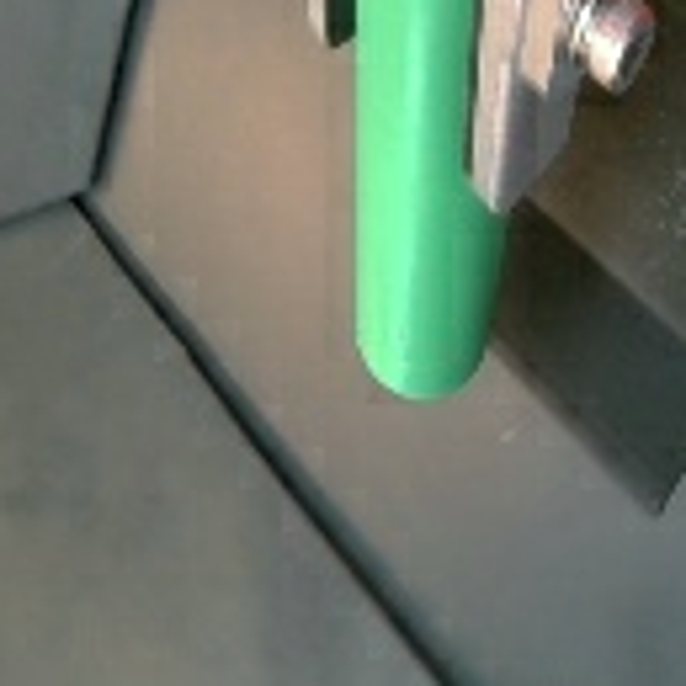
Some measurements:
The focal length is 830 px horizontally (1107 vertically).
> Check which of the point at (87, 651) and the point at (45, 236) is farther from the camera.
point at (45, 236)
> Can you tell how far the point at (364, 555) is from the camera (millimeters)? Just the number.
367
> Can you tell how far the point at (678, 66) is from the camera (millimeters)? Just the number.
242
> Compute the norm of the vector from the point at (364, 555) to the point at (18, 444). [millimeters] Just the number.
172
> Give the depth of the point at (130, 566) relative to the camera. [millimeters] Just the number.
380
